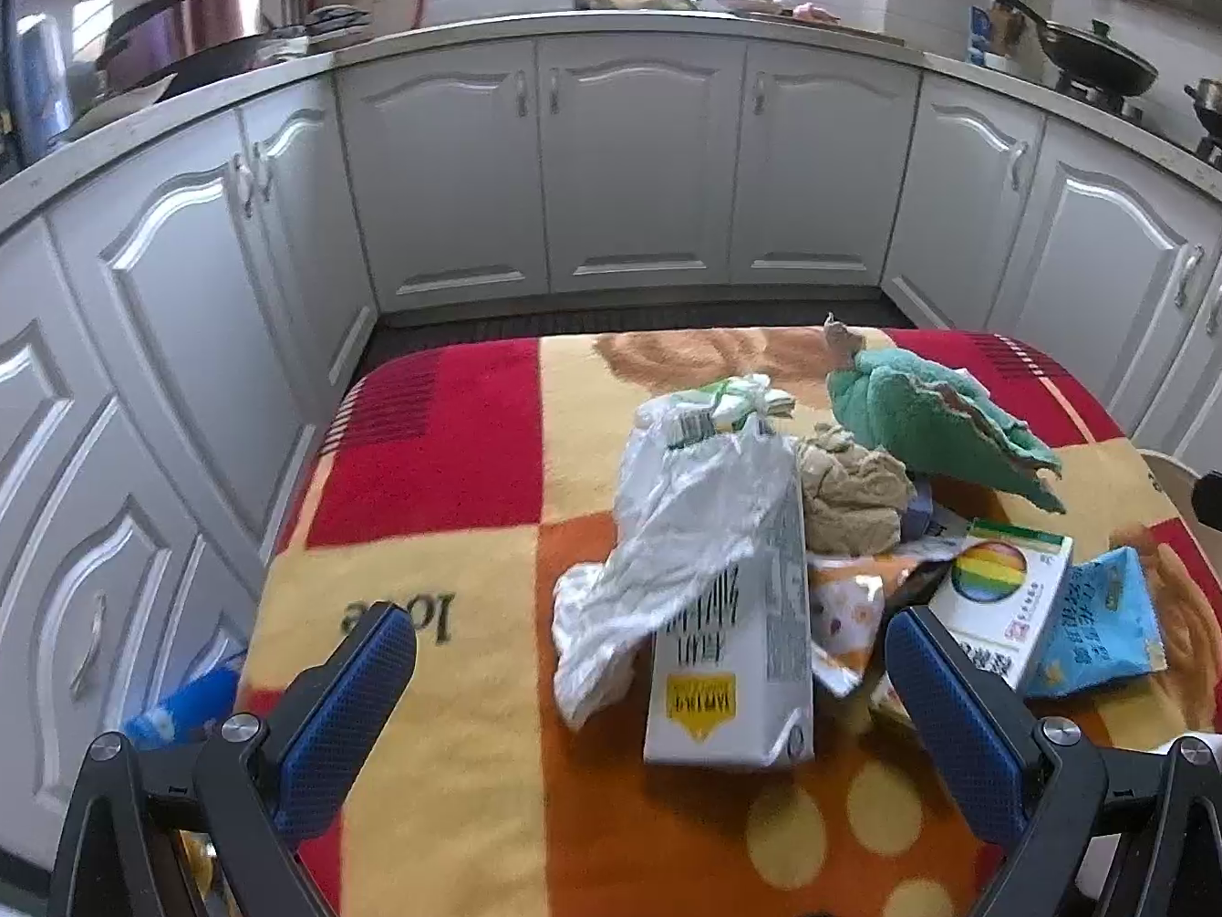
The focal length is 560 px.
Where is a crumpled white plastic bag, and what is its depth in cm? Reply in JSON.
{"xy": [687, 520], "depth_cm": 18.4}
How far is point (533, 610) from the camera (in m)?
0.24
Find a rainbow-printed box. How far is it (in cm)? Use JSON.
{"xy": [1006, 593], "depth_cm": 18.7}
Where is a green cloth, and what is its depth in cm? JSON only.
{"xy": [924, 420], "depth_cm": 22.6}
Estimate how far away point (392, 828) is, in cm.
16.1
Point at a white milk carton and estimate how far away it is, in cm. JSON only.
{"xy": [737, 666], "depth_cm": 16.1}
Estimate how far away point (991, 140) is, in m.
0.89
